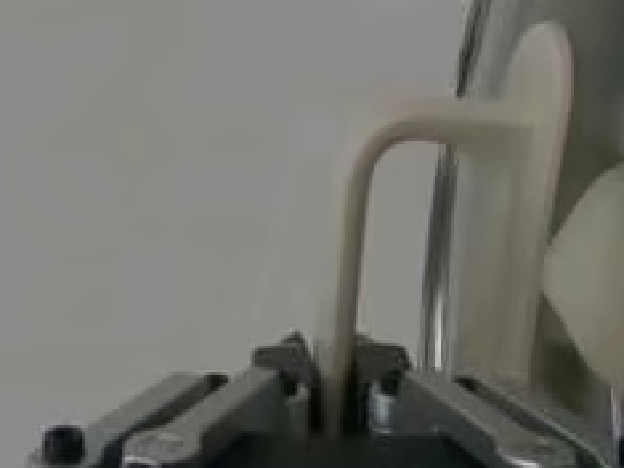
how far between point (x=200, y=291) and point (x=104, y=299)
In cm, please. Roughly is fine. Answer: 5
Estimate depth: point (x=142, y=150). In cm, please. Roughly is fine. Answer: 47
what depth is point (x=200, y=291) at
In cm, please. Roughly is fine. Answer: 51
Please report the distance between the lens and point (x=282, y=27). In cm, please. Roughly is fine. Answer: 46
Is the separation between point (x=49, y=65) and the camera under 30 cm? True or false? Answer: false
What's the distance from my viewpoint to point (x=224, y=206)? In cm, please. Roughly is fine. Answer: 49
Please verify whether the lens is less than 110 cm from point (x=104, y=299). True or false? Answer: true
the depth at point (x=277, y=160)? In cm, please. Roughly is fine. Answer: 49
